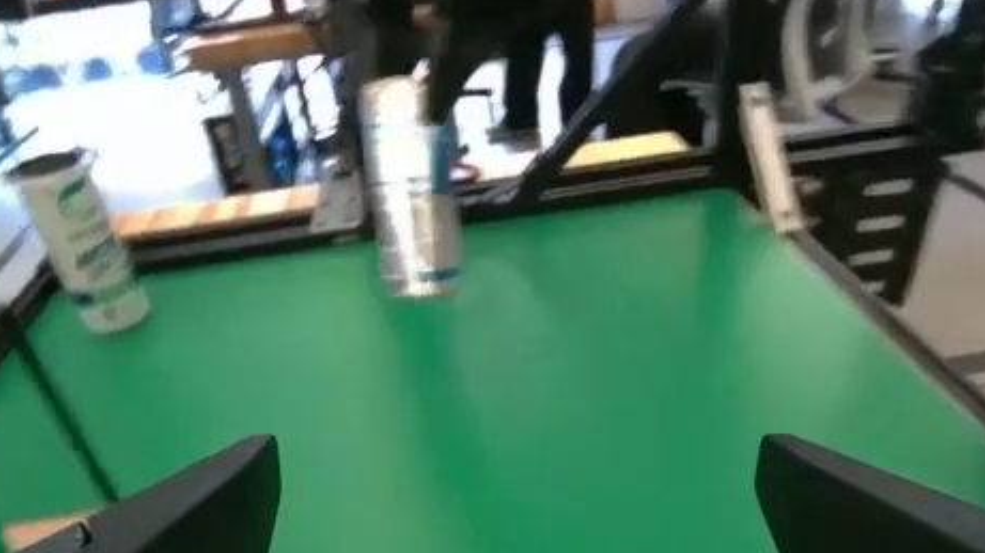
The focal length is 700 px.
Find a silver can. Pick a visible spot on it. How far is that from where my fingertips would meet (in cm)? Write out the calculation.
Where the fingertips would meet: at (519, 468), depth ≈ 11.0 cm
Silver can: at (409, 150), depth ≈ 43.3 cm
Forward = object depth − fingertip depth = 43.3 − 11.0 = 32.3 cm
Right of the fingertips ≈ -3.9 cm
Down from the fingertips ≈ -14.2 cm
Distance = √(forward² + right² + down²) = √(32.3² + (-3.9)² + (-14.2)²) = 35.5 cm
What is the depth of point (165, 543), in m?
0.07
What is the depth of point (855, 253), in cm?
78.9
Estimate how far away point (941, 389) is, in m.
0.47
